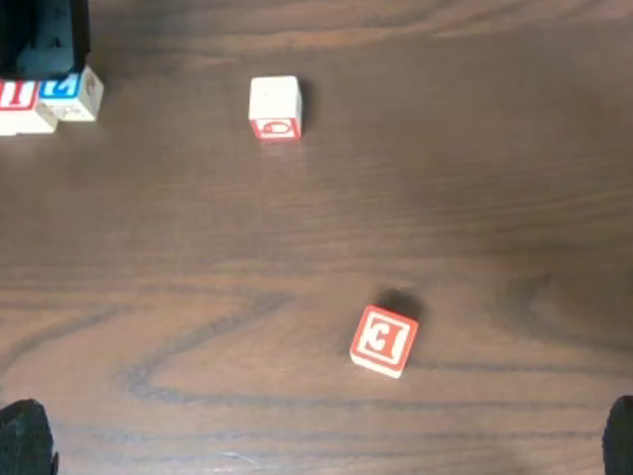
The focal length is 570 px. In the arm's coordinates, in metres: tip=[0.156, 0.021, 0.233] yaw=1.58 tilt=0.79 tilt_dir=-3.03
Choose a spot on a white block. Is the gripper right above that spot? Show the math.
White block: pixel (72, 94)
Going straight down, the gripper lands at: (369, 448)
Error right in the picture ≈ -0.192 m
Error up in the picture ≈ 0.222 m
Picture right, in the arm's axes = (cos(yaw), sin(yaw)) = (cos(1.58), sin(1.58)) = (-0.009, 1.000)
Picture up, in the arm's axes = (-sin(yaw), cos(yaw)) = (-1.000, -0.009)
Move = error right × picture right + error up × picture up = -0.192 × (-0.009, 1.000) + 0.222 × (-1.000, -0.009) = (-0.220, -0.194) m
Target = tip + move = (0.156, 0.021) + (-0.220, -0.194) = (-0.064, -0.173) m
Length of the move = √((-0.220)² + (-0.194)²) = 0.293 m
Lined up (within 0.02 m)? 0.293 ≥ 0.02, so no
